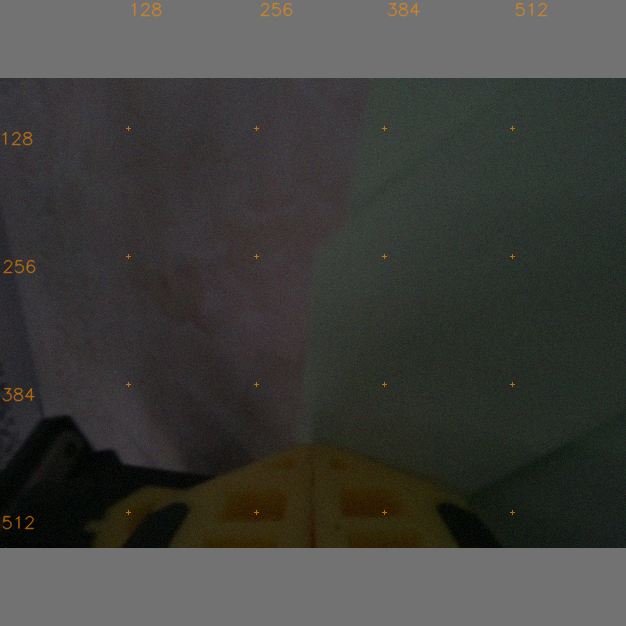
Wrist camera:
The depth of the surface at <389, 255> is 74mm.
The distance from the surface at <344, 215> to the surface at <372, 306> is 21mm.
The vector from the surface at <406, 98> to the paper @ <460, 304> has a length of 38mm.
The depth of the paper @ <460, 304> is 66mm.
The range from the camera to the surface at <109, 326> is 229mm.
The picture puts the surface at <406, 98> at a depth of 68mm.
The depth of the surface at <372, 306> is 79mm.
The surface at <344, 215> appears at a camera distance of 84mm.
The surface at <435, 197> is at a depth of 66mm.
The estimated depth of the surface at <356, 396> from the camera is 86mm.
